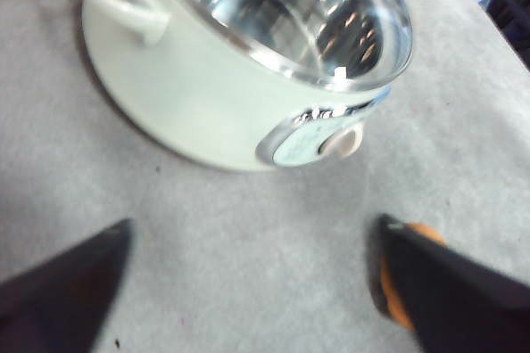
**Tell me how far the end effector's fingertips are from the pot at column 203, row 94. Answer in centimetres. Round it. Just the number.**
14

